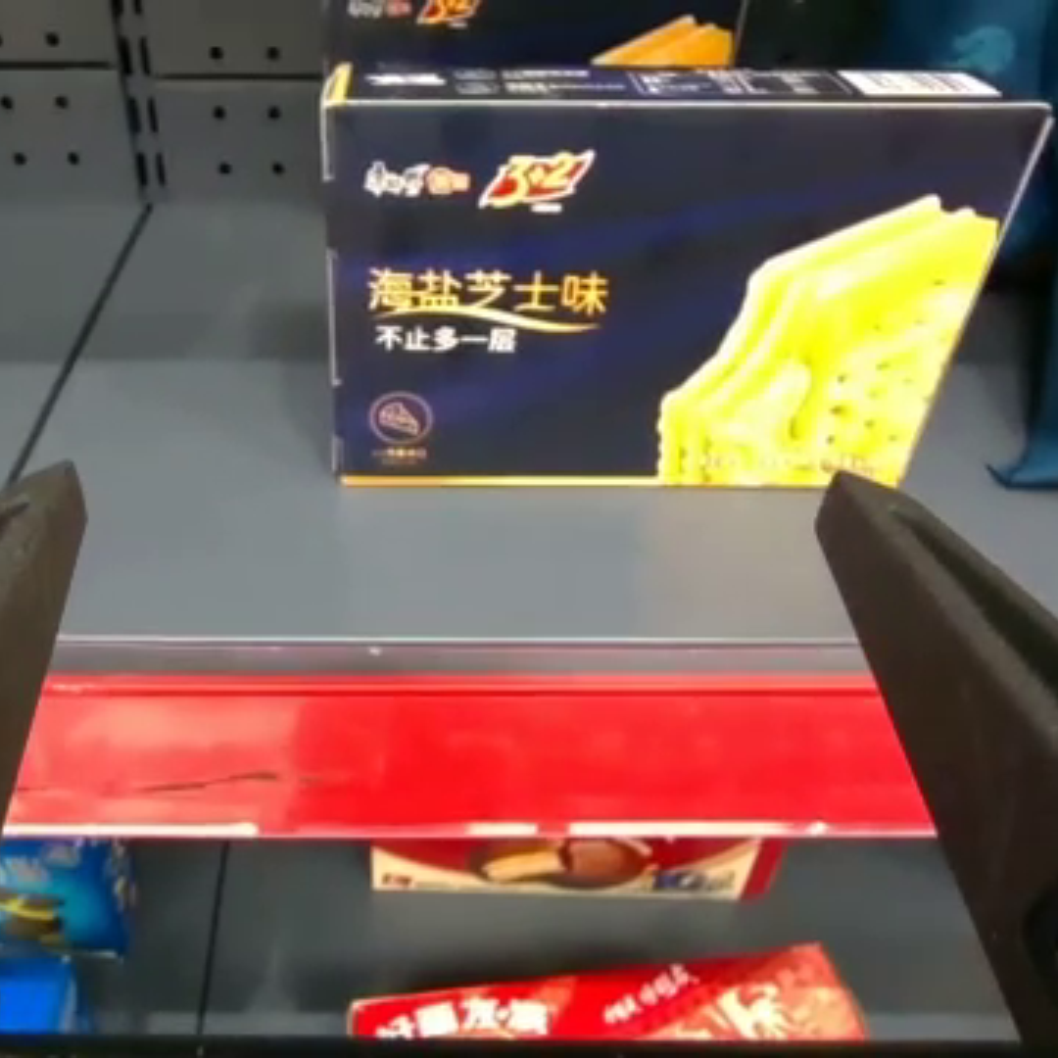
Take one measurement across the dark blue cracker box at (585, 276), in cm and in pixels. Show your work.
Physical span ≈ 16.3 cm
Edge pixels: (331, 274), (983, 281)
Apparent span = sqrt((983 - 331)^2 + (281 - 274)^2) = 652 px
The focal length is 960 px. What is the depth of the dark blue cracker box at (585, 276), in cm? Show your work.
Depth = focal length * physical span / apparent span = 960 * 16.3 / 652 = 24.0 cm
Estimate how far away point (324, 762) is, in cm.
23.4
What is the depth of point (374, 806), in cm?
23.8
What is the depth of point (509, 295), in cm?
24.3
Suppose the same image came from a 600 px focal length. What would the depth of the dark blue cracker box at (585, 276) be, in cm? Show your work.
Depth = focal length * physical span / apparent span = 600 * 16.3 / 652 = 15.0 cm
